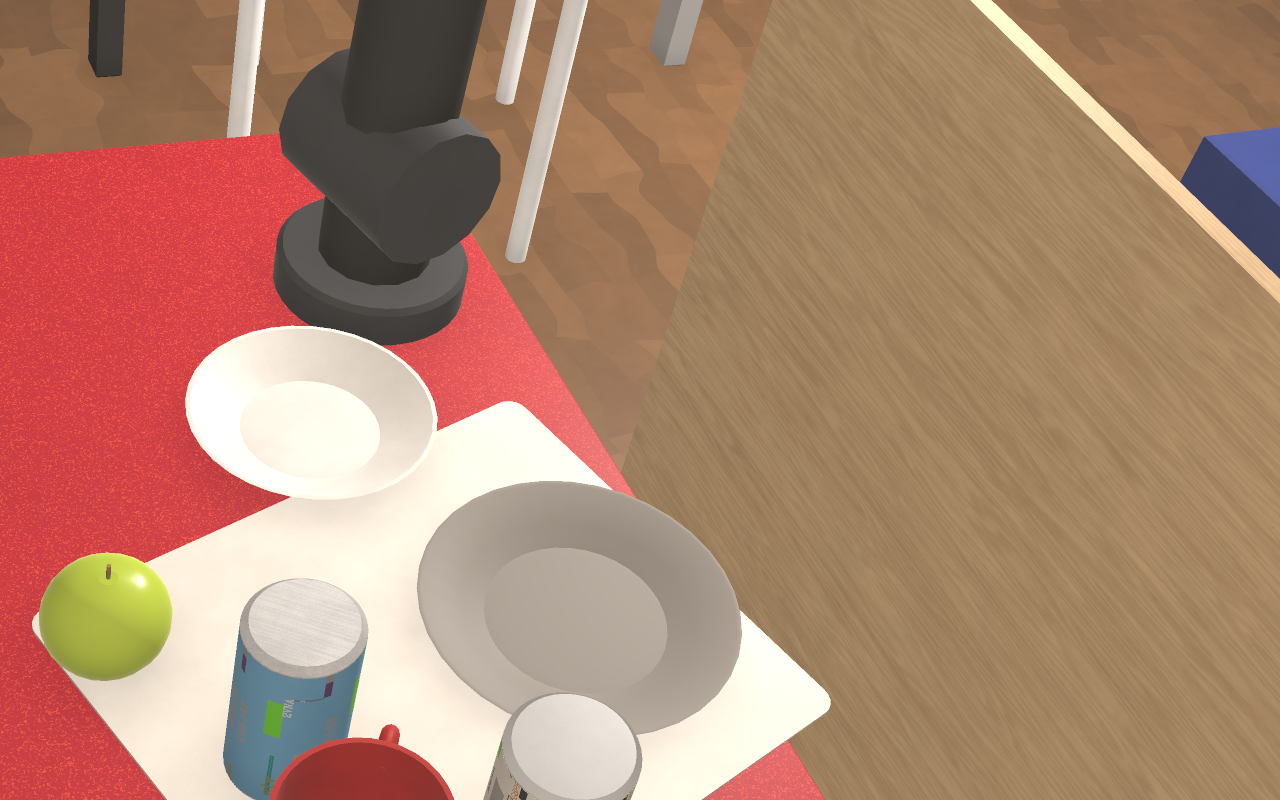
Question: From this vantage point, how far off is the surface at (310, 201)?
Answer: 137.3 centimeters

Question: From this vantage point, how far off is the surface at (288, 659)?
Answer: 89.6 centimeters

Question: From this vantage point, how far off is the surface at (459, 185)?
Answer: 121.5 centimeters

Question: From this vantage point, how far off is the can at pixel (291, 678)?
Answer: 89.5 centimeters

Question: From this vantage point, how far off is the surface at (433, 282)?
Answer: 128.0 centimeters

